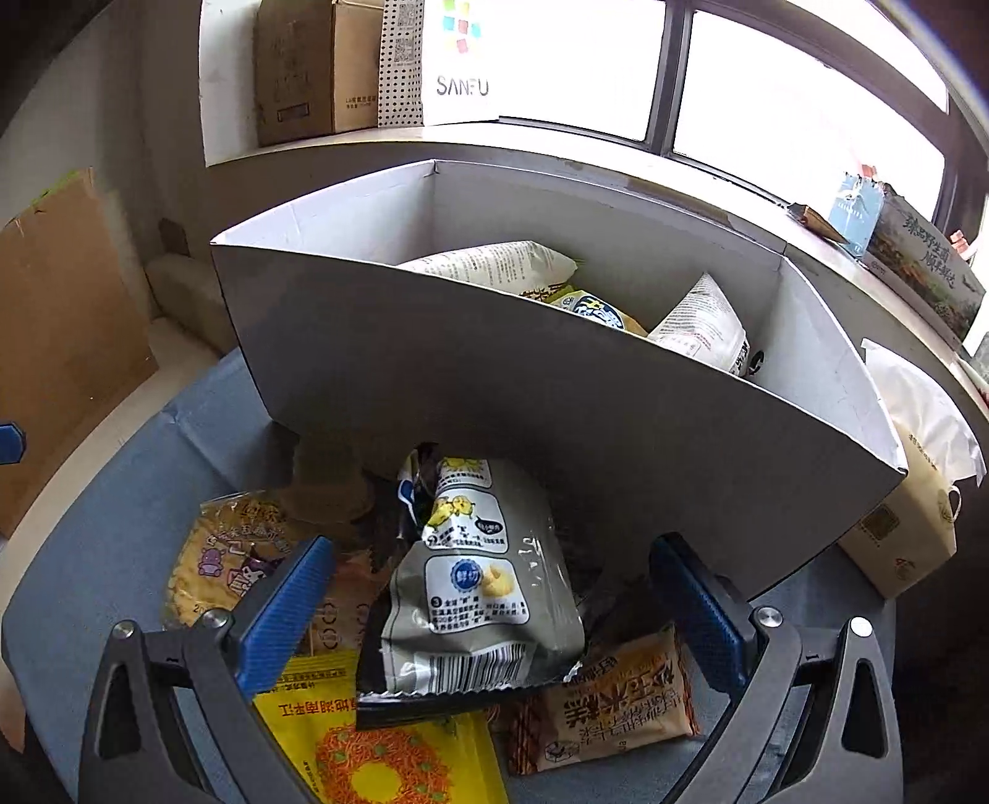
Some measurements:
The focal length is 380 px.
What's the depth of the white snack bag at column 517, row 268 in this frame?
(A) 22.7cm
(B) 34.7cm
A
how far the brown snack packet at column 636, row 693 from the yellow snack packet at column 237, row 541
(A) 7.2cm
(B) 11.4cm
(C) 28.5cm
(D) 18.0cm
D
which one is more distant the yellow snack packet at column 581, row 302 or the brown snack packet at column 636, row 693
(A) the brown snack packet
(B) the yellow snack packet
B
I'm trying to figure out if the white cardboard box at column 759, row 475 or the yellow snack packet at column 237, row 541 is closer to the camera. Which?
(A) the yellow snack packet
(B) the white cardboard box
B
